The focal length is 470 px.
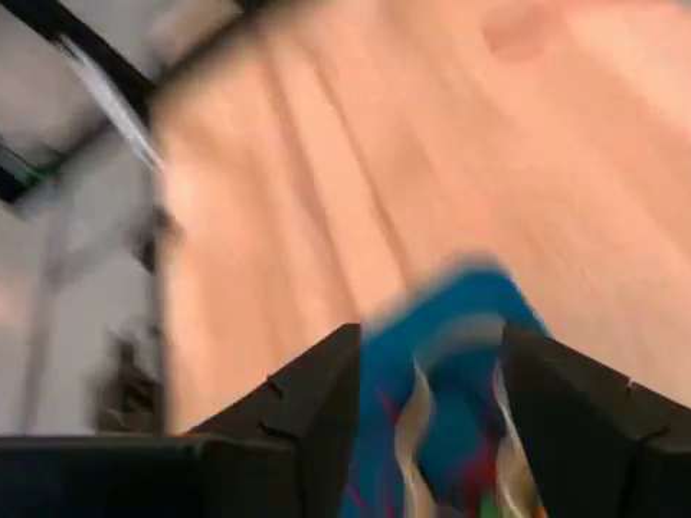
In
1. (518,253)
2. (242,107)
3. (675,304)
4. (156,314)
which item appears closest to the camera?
(675,304)

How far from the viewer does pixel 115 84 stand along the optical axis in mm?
601

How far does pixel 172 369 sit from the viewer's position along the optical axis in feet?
1.329

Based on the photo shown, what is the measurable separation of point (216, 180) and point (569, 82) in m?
0.344

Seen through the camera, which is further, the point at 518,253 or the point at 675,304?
the point at 518,253

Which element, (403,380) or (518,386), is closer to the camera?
(518,386)

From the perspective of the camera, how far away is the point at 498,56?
36.2cm

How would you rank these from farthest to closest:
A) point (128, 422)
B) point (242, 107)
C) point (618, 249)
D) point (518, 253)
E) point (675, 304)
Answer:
1. point (242, 107)
2. point (128, 422)
3. point (518, 253)
4. point (618, 249)
5. point (675, 304)

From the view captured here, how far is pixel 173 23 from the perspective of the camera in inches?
27.20

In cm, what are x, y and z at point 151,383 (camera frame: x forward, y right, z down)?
(38.6, -15.5, 10.0)

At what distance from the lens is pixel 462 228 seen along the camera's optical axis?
0.313 meters

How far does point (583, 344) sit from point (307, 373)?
0.705ft

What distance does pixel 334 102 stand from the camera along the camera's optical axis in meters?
0.448

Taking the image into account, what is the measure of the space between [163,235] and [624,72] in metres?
0.438

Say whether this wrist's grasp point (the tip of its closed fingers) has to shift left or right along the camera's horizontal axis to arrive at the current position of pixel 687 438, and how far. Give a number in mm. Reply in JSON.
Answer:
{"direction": "right", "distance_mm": 22}

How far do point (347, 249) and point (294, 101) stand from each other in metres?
0.205

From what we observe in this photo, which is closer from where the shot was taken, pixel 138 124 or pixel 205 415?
pixel 205 415

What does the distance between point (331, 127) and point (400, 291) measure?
0.630 ft

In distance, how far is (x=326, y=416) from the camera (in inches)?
2.76

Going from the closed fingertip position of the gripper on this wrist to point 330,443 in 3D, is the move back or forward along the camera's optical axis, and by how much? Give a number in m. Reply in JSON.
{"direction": "back", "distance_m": 0.034}

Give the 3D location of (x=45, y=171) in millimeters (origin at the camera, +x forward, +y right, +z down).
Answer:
(692, -423, -123)

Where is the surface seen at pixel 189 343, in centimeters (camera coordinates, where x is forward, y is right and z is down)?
(40.8, -13.2, 7.2)

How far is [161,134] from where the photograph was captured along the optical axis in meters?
0.604

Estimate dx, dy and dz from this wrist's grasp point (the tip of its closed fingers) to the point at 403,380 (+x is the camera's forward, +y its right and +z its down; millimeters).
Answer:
(158, 14, 51)

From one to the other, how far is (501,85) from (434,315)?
8.02 inches

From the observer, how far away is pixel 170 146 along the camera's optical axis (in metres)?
0.579

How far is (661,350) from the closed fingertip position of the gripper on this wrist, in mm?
182
